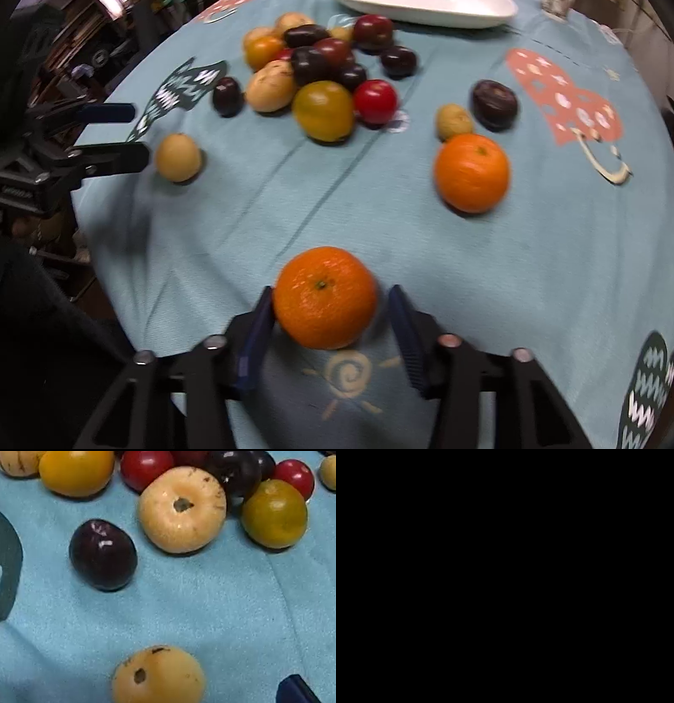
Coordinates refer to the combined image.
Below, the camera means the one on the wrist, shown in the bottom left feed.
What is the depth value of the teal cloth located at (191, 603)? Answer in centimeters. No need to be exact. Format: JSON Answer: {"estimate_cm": 18}
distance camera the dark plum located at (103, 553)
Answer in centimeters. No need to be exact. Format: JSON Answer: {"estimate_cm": 16}
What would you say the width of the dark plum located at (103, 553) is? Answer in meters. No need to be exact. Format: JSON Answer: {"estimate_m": 0.04}
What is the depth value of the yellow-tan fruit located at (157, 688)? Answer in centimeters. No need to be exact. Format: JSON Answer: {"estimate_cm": 13}
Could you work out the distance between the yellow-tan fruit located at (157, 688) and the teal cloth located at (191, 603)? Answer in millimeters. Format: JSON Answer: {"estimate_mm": 58}
